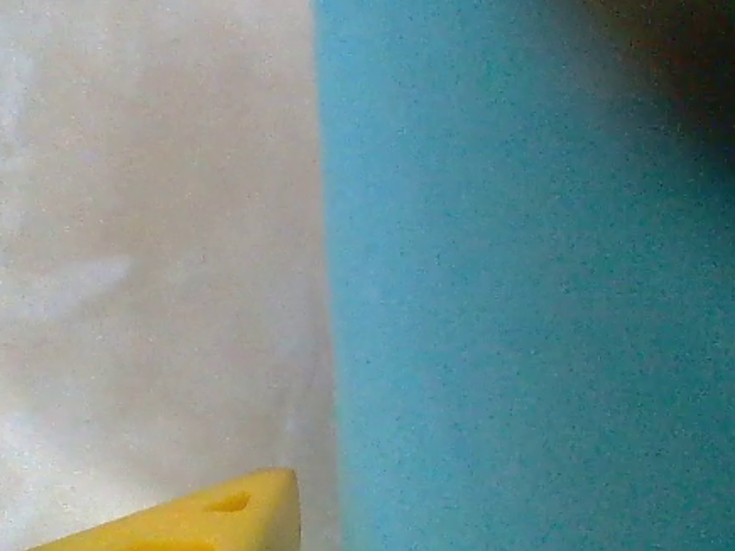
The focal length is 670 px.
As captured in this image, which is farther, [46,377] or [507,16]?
[507,16]

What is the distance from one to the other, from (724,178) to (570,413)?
0.199ft

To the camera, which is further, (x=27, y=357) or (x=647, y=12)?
(x=647, y=12)

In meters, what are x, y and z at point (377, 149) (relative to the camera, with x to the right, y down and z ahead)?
(0.002, -0.024, 0.126)

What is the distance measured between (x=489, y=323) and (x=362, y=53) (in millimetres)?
58

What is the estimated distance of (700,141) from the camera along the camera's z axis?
135 millimetres

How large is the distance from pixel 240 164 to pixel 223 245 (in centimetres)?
1.5

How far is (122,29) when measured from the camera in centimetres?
11.6

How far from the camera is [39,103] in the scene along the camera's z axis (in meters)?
0.110

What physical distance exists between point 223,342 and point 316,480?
29 mm

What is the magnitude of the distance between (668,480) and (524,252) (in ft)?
0.160

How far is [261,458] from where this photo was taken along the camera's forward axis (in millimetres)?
116

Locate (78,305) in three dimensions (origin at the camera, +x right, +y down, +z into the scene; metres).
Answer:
(-0.047, 0.005, 0.109)

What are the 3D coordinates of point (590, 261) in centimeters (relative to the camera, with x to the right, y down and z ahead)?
(4.3, -0.3, 12.7)

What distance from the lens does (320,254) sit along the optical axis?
12.3 centimetres

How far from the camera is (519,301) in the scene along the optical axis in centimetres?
12.4

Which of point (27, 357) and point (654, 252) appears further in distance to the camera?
point (654, 252)

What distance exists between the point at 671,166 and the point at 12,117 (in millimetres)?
123

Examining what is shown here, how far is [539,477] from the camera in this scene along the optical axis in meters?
0.116

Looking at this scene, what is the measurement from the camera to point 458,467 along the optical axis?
0.117 m

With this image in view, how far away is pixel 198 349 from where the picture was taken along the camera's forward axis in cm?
11.4
